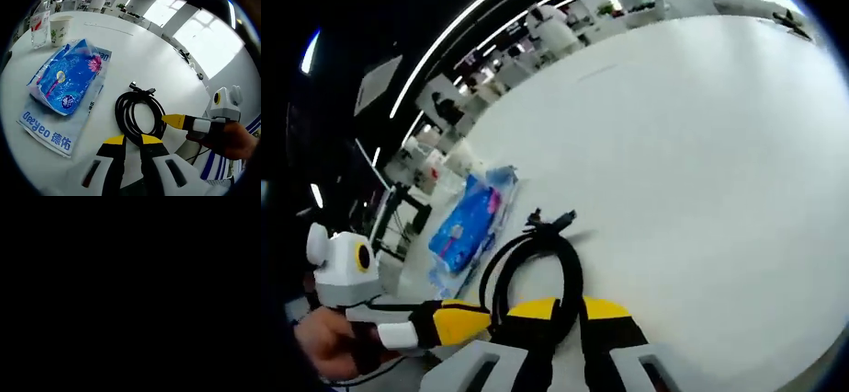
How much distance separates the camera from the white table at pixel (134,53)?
roughly 0.288 m

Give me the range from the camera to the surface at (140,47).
roughly 0.354 m

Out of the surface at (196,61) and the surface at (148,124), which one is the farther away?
the surface at (196,61)

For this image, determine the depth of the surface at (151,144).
roughly 0.081 m

